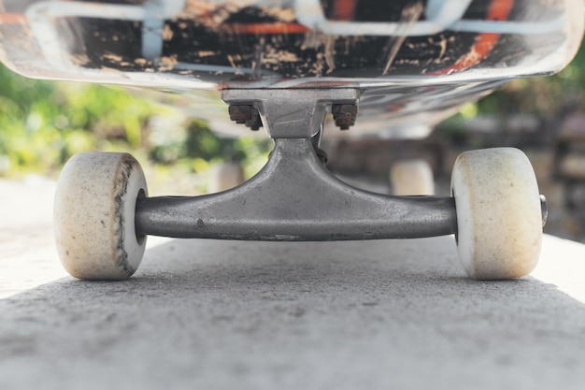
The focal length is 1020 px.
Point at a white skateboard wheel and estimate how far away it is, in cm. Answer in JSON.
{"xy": [497, 213], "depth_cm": 41.1}
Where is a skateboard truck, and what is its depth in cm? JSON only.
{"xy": [297, 200], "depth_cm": 41.8}
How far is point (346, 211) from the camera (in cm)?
41.7
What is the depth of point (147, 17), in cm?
36.8
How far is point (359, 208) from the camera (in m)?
0.42
